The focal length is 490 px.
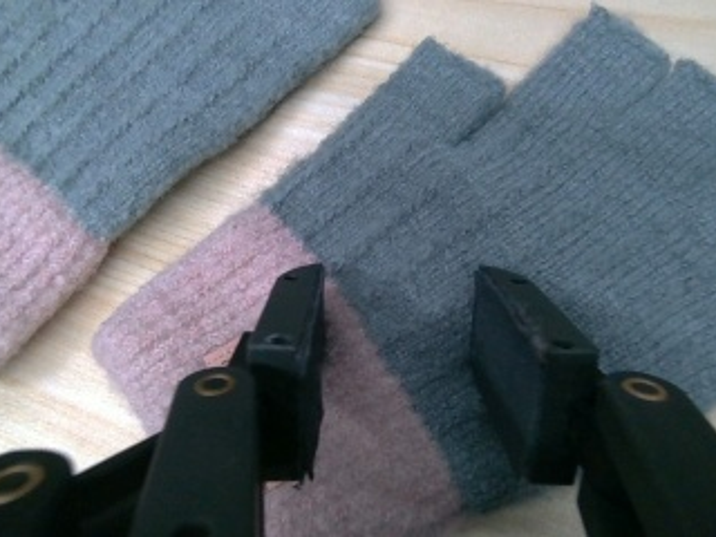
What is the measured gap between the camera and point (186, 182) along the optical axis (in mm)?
135

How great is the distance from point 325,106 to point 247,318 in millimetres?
68

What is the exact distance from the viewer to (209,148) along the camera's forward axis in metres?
0.125

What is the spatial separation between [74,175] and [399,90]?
87mm

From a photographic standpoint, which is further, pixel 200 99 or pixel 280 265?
pixel 200 99

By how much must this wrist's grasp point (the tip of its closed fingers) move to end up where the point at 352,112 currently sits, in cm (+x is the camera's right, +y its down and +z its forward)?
(-0.9, -4.8, 1.6)

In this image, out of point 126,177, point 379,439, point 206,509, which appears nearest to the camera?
point 206,509

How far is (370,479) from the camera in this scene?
0.082 m

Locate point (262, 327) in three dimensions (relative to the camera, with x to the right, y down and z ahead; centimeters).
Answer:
(-1.4, 0.9, 7.2)

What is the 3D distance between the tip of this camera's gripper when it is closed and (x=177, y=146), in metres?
0.067

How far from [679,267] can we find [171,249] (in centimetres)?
11.7

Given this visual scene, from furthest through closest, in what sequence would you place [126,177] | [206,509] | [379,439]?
[126,177]
[379,439]
[206,509]

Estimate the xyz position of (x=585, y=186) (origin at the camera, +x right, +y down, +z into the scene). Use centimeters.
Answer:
(4.4, -1.6, 9.6)

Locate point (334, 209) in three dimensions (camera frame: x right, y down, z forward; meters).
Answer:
(-0.005, -0.012, 0.101)

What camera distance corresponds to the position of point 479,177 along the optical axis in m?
0.098

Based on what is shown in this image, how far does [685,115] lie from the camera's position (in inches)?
3.78

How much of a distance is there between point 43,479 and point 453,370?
0.064 metres

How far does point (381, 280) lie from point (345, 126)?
52 mm

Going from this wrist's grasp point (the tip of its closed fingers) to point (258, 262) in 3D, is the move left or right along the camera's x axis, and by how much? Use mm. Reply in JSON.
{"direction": "left", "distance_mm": 27}

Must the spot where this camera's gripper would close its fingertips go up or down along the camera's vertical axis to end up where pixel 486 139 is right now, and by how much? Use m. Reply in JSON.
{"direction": "up", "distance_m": 0.033}

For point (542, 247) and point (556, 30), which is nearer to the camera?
point (542, 247)

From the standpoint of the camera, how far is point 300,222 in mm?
101

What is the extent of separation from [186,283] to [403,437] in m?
0.054

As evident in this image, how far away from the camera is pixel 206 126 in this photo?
126mm

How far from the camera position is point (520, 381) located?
0.072 meters

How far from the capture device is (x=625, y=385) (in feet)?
0.207

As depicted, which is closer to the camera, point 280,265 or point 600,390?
point 600,390
